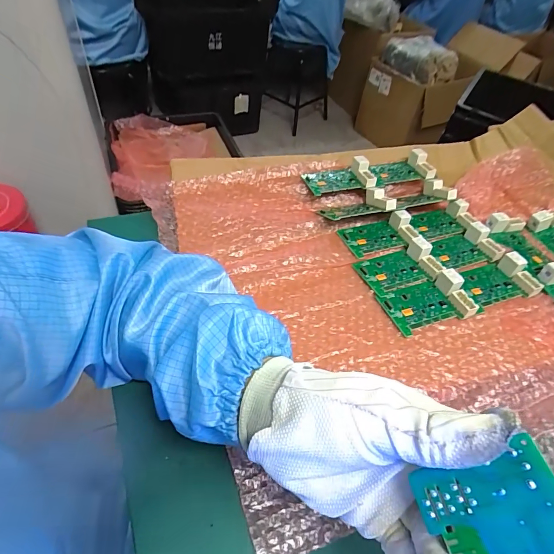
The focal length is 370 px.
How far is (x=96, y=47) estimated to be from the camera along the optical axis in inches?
66.75

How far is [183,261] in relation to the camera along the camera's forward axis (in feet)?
1.04

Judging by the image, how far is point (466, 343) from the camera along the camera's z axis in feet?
1.28

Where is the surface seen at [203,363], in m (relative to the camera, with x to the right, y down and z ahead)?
(-0.047, 0.056, 0.240)

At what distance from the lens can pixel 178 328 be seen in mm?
277

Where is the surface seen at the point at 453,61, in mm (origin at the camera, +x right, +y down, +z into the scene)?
(961, -1175, 2042)

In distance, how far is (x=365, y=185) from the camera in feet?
1.75

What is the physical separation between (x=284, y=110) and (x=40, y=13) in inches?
67.67

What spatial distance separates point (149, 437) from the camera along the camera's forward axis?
1.053 feet

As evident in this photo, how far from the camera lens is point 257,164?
0.55m

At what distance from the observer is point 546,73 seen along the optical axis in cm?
203.4

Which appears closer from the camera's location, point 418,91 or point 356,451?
point 356,451

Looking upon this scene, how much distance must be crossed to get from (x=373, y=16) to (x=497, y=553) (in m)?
2.43

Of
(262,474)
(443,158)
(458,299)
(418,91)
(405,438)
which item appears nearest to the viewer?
(405,438)

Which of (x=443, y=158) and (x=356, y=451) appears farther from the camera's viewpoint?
(x=443, y=158)

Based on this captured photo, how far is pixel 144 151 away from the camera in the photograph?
1576mm

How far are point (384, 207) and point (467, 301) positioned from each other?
0.16m

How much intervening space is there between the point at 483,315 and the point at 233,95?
197.1 cm

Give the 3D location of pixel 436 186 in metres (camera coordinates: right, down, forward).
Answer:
(0.234, -0.132, 0.548)

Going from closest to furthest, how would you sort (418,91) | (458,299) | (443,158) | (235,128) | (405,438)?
1. (405,438)
2. (458,299)
3. (443,158)
4. (418,91)
5. (235,128)

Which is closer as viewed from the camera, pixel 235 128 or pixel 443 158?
pixel 443 158

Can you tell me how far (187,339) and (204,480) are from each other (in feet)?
0.44

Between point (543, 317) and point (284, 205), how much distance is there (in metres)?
0.34
